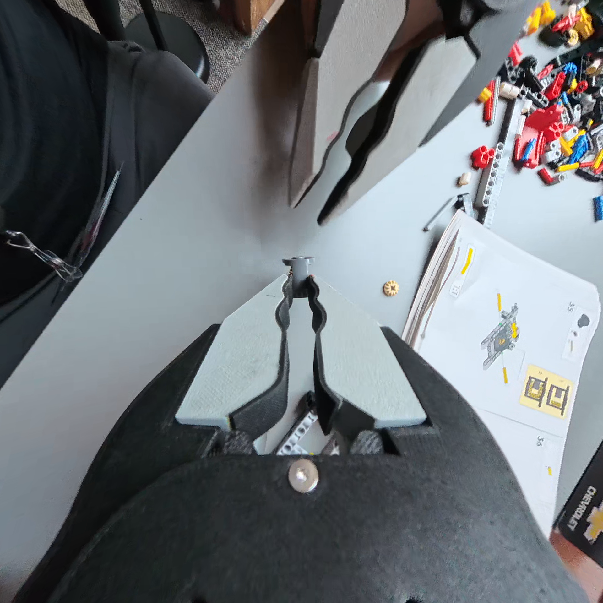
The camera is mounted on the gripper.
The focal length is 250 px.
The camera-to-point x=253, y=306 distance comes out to 10.6 cm.
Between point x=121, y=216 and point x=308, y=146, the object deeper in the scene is point x=121, y=216.
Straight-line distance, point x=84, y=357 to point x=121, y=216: 17.2 cm.
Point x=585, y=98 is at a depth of 22.8 cm.
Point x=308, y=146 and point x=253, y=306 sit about 8.4 cm from each other.
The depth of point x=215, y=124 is 17.6 cm.
